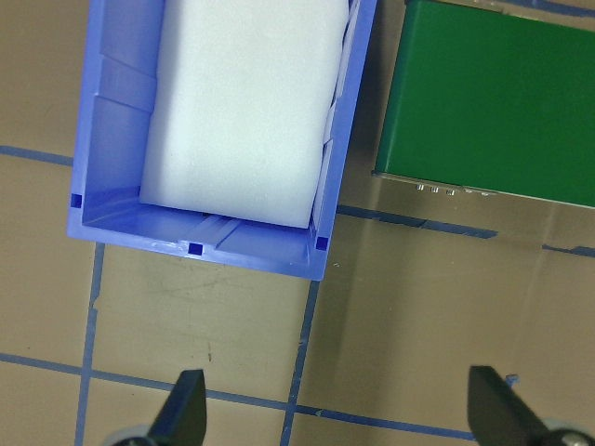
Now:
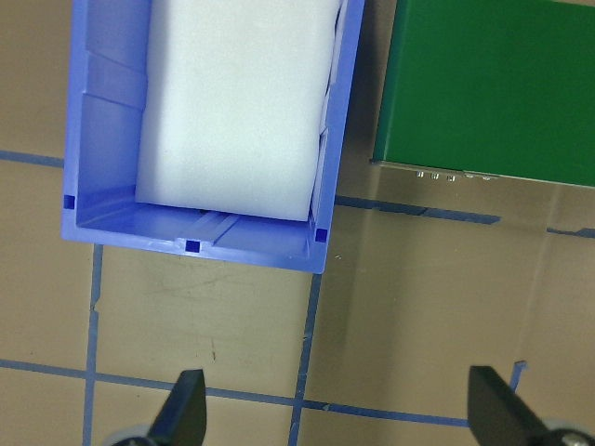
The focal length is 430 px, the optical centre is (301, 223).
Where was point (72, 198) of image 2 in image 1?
[79, 197]
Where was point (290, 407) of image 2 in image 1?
[283, 411]
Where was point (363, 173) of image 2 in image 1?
[364, 183]
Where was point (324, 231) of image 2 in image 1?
[325, 240]
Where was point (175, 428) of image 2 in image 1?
on the gripper
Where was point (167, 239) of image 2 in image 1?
[171, 241]
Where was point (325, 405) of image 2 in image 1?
[318, 411]
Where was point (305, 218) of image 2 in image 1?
[305, 226]
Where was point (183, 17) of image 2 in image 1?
[195, 24]
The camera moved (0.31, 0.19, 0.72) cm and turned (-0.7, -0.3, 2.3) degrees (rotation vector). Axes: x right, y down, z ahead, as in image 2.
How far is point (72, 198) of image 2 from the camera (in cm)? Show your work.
In image 1: (79, 197)
Lens distortion: small
Corrected for the turn = (79, 197) rotated by (0.7, 0.3, -2.3) degrees = (81, 201)
Parallax in x = 81 - 72 = 9 px, too small to triangulate
Estimated depth: about 33.1 cm
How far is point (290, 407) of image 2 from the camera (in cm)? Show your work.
In image 1: (283, 411)
Lens distortion: small
Corrected for the turn = (283, 411) rotated by (0.7, 0.3, -2.3) degrees = (293, 405)
Parallax in x = 293 - 290 = 3 px, too small to triangulate
Estimated depth: about 50.4 cm
